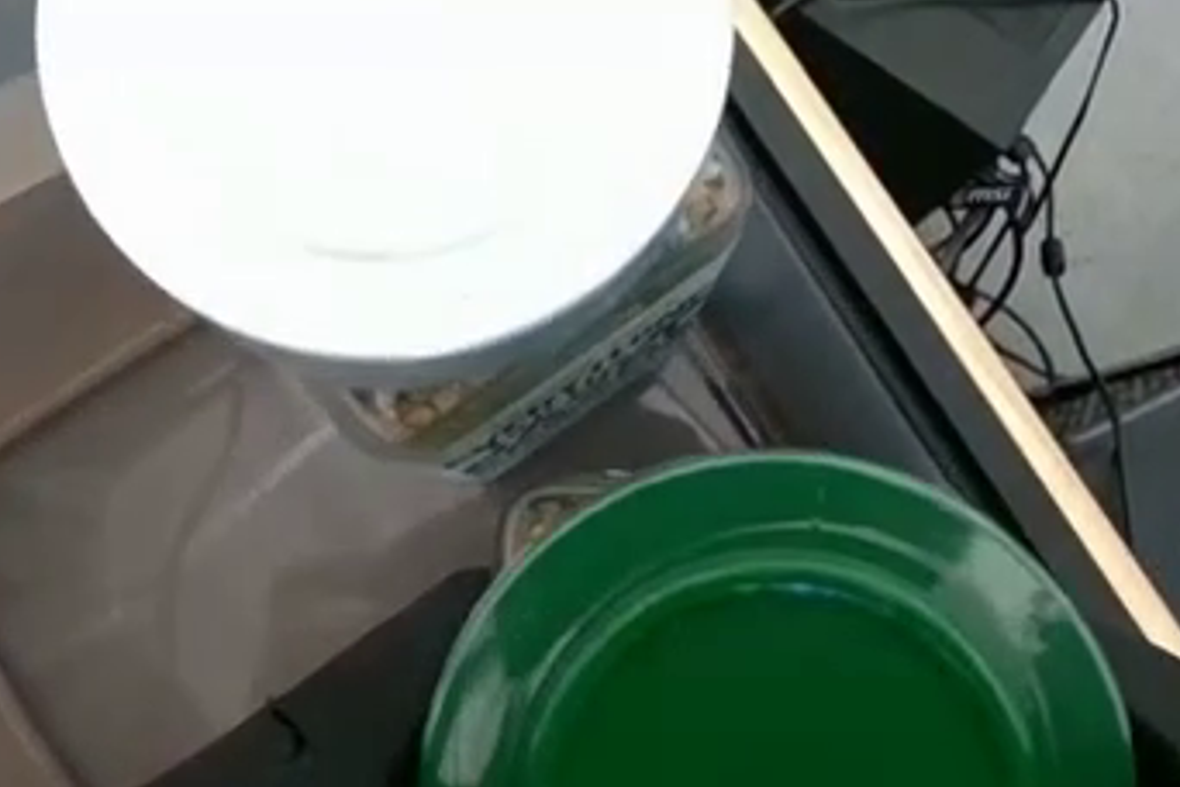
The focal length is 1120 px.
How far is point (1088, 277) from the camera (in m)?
1.068
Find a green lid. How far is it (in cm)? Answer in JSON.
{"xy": [774, 740], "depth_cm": 6.4}
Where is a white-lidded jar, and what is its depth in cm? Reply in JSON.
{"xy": [384, 50], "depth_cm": 6.7}
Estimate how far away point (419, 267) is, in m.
0.066
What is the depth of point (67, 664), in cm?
19.0
